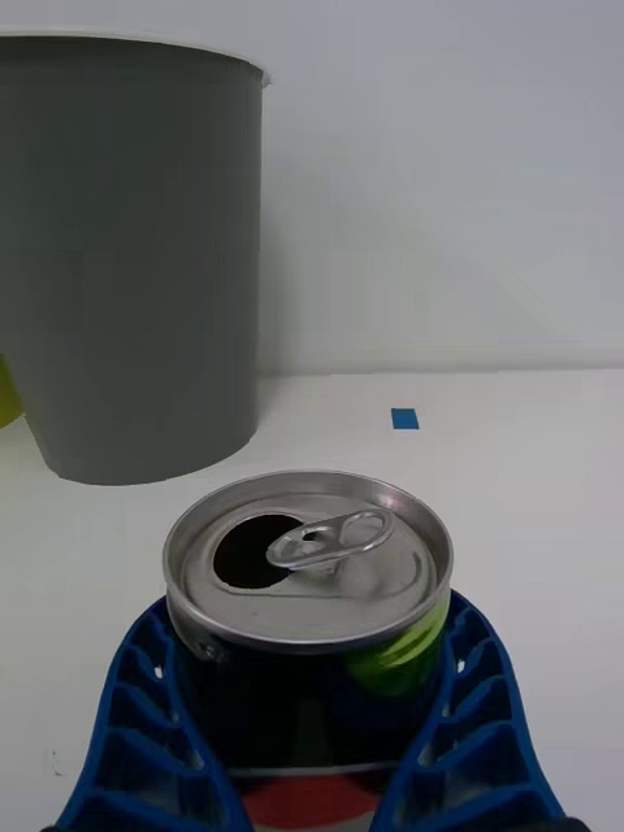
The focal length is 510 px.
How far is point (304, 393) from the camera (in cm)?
44.8
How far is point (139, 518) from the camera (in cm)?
28.3
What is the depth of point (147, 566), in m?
0.25
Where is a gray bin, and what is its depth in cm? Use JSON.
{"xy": [130, 212], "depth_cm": 24.7}
